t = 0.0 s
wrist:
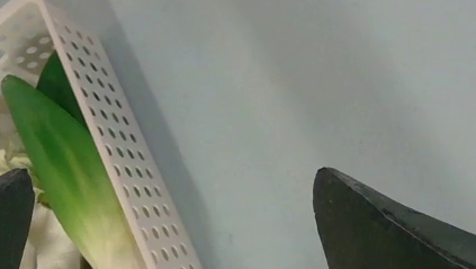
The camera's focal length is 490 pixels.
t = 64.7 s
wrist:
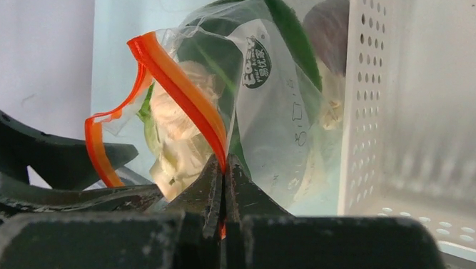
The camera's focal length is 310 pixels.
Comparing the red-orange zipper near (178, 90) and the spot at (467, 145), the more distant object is the spot at (467, 145).
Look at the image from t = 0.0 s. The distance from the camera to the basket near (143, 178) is 33.1 centimeters.
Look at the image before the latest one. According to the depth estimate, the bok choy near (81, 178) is 31.0 centimeters from the camera.
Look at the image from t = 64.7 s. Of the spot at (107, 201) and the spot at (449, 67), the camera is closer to the spot at (107, 201).
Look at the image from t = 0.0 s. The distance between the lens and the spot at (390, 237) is 10.2 centimeters.
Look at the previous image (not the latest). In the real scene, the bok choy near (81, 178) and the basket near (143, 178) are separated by 4.3 centimeters, point to point.
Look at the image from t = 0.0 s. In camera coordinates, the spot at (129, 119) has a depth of 36.4 centimeters.
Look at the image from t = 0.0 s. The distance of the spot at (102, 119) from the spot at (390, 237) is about 24.6 centimeters.
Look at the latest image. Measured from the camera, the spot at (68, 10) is 64.5 centimeters away.
